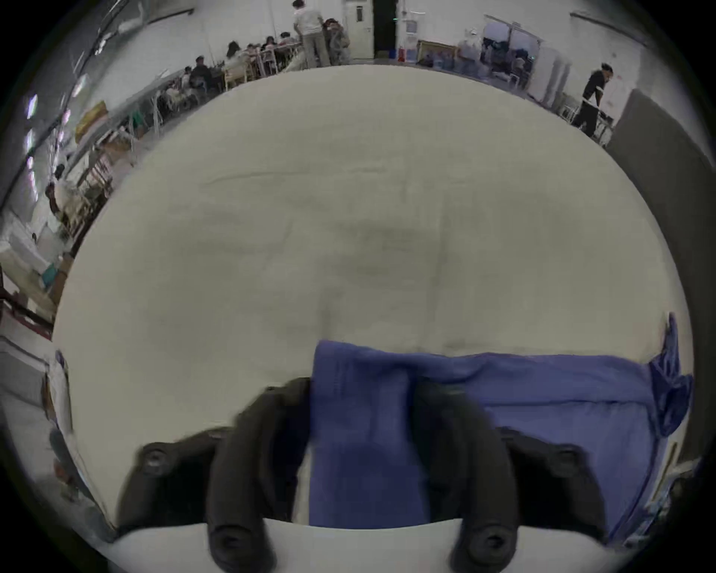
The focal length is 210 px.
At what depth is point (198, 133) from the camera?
324mm

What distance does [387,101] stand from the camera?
0.289 m
